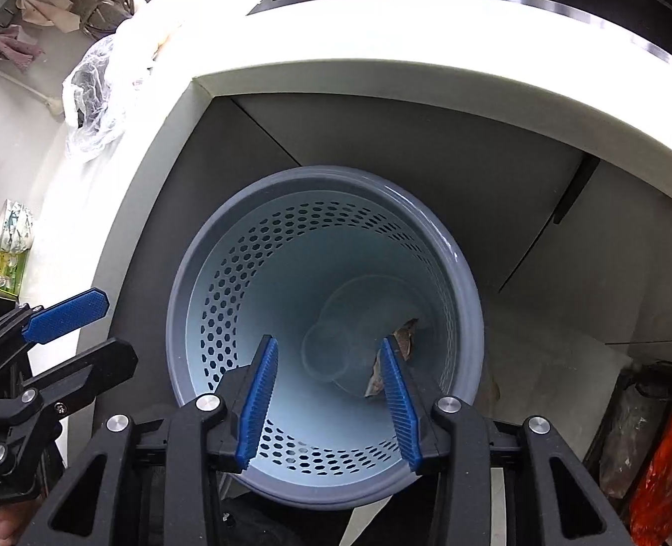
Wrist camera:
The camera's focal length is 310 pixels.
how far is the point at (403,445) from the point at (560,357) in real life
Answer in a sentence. Going straight from the point at (560,357) to the point at (403,445) covers 87.2 centimetres.
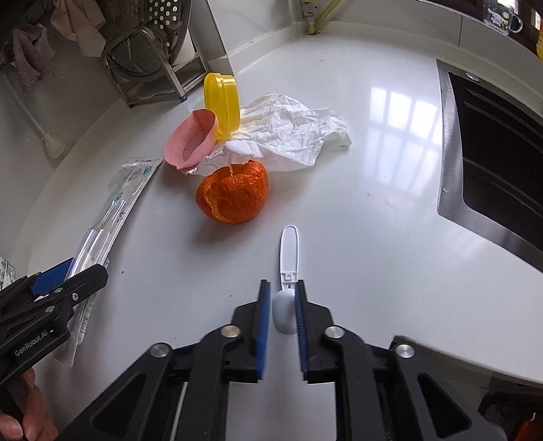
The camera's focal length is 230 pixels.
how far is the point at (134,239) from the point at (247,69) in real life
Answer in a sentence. Going straight from the point at (247,69) to the point at (134,239) covers 33.9 centimetres.
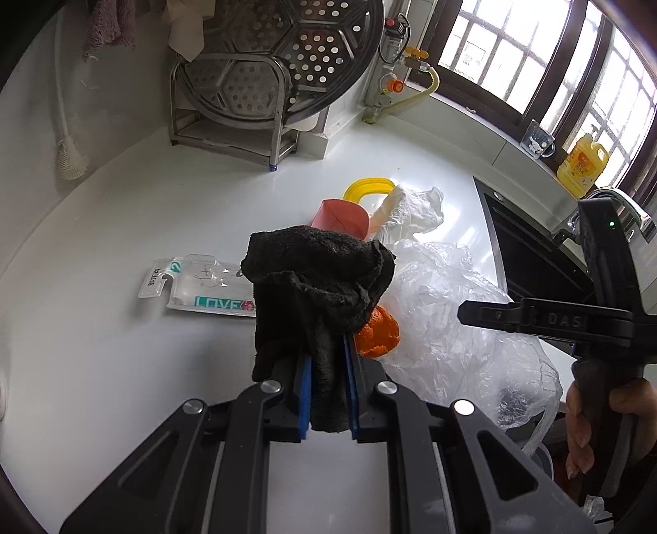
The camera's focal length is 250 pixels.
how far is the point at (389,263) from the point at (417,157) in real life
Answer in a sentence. Going straight from the point at (417,157) to the point at (389,263) covers 49.8 centimetres.
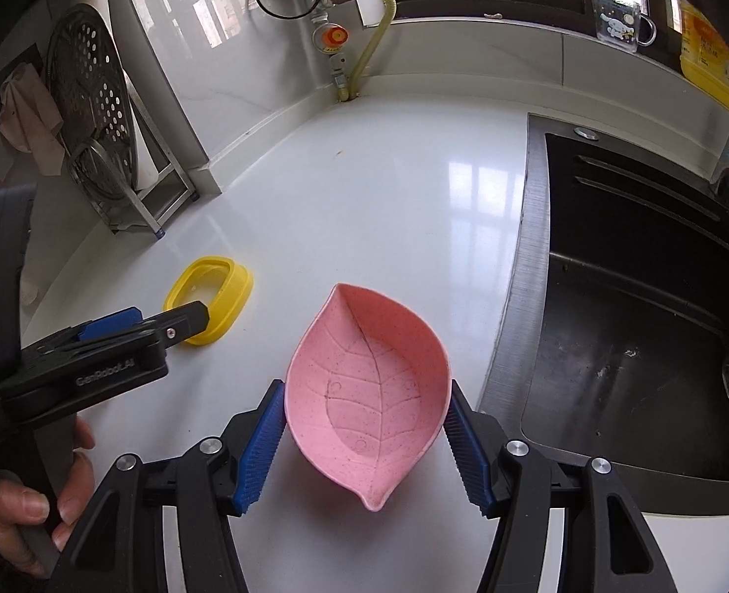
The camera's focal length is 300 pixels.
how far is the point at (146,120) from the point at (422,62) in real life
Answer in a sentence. Going straight from the point at (422,62) to the point at (146,120) covers 41.4 centimetres.
